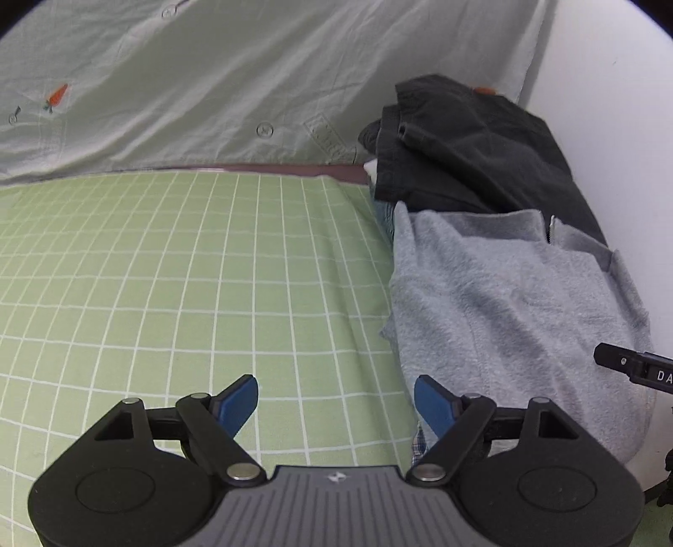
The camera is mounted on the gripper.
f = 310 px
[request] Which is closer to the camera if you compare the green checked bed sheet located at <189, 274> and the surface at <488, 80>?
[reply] The green checked bed sheet located at <189, 274>, I think.
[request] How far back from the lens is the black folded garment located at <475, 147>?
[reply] The camera is 29cm from the black folded garment located at <475, 147>.
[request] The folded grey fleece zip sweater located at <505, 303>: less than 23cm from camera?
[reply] yes
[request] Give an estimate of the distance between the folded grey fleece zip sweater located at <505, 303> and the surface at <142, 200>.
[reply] They're about 49cm apart.
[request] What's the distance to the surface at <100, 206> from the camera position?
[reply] The surface at <100, 206> sits about 37cm away.
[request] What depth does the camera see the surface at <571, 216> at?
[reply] I'd say 28cm.
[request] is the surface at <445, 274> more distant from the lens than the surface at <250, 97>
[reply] no
